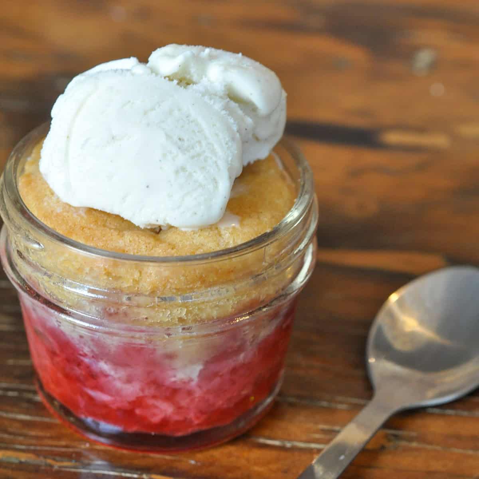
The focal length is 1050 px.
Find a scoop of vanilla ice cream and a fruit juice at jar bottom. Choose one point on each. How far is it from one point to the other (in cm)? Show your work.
Scoop of vanilla ice cream: at (162, 135), depth: about 22.6 cm
Fruit juice at jar bottom: at (158, 373), depth: about 23.8 cm
Gap in the image plane: about 5.3 cm
Depth gap = 23.8 - 22.6 = 1.2 cm
Distance = sqrt(gap in the image plane^2 + depth gap^2) = sqrt(5.3^2 + 1.2^2) = 5.4 cm
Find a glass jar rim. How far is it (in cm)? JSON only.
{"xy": [190, 258], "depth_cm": 22.3}
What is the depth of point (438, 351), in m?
0.288
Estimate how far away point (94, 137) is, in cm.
22.7
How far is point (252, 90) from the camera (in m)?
0.236
